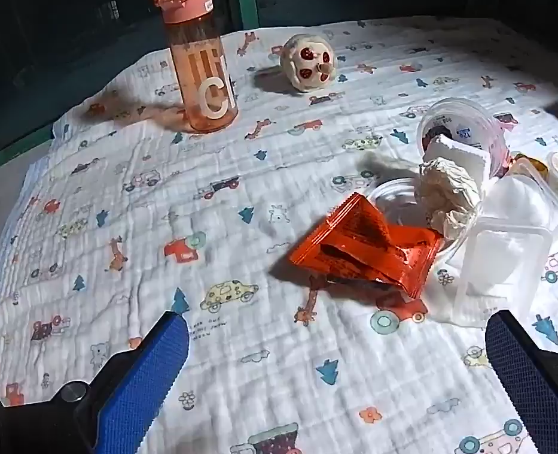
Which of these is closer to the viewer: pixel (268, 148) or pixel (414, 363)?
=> Pixel (414, 363)
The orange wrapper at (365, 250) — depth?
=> 268 mm
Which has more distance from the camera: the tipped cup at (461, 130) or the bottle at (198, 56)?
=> The bottle
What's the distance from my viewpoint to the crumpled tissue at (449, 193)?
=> 266 mm
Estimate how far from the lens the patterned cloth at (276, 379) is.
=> 247 mm
